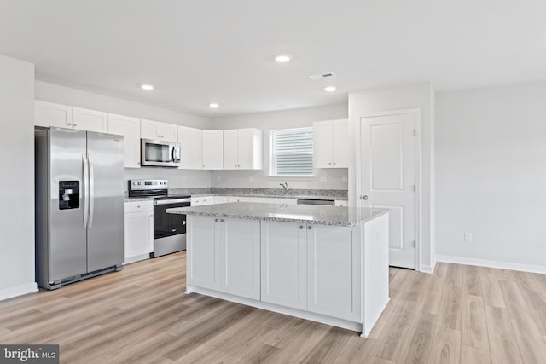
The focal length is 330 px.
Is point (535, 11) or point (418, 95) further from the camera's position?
point (418, 95)

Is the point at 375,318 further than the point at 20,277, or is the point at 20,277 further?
the point at 20,277

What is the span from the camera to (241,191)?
21.5 feet

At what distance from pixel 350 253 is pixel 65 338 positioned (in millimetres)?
2228

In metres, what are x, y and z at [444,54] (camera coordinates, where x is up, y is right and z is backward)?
(1.25, 1.70, -3.26)

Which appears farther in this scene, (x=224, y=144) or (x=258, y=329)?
(x=224, y=144)

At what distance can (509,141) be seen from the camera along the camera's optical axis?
434cm

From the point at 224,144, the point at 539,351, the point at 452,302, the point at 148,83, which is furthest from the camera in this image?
the point at 224,144

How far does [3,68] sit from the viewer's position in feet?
10.7

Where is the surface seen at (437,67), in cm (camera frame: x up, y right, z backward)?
(126, 180, -363)

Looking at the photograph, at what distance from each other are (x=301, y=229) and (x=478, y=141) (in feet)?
10.7

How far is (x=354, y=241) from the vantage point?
2.50m

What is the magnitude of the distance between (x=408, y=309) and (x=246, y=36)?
9.24 ft

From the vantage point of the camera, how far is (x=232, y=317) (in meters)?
2.85

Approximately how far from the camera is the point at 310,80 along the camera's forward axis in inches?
163

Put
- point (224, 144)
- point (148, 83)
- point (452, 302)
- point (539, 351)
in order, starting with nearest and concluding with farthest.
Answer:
point (539, 351), point (452, 302), point (148, 83), point (224, 144)

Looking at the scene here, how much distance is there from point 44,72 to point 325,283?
386 centimetres

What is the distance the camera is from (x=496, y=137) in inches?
174

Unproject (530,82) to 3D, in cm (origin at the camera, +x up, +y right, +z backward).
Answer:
(128, 329, -423)

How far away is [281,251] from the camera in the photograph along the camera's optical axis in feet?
9.24

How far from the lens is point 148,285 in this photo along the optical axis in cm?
369

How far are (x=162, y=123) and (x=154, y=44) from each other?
2492 mm

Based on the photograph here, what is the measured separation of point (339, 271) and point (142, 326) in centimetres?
164
